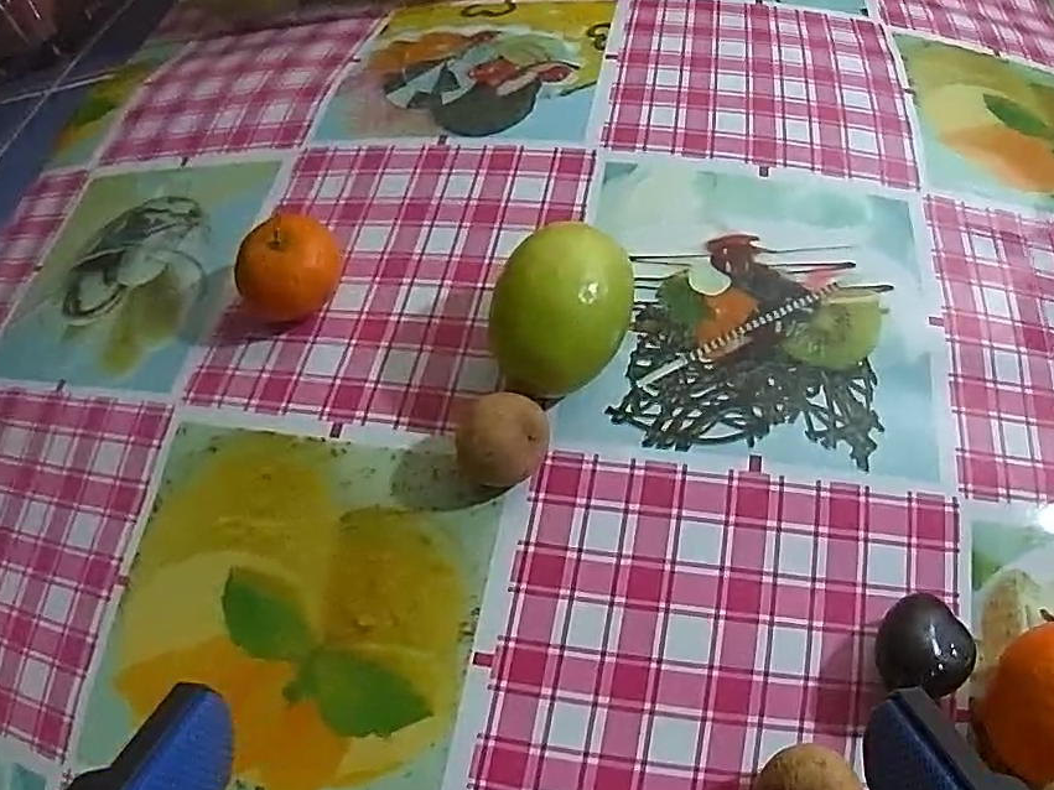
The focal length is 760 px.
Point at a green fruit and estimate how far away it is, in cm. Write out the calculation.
Position in the image: (561, 307)
Edges: (525, 396), (594, 226)
Size in the image = sqrt((594 - 525)**2 + (396 - 226)**2) = 183 px
Real size ~ 5.1 cm
Distance = focal length * real size / size in the image = 760 * 5.1 / 183 = 21.2 cm
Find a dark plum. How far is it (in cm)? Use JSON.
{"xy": [923, 648], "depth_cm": 16.0}
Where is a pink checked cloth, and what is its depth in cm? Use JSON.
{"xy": [728, 586], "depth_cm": 19.2}
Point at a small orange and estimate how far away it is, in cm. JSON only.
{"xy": [285, 266], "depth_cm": 22.5}
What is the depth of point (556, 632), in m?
0.192
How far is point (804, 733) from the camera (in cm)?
17.4
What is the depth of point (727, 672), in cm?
18.3
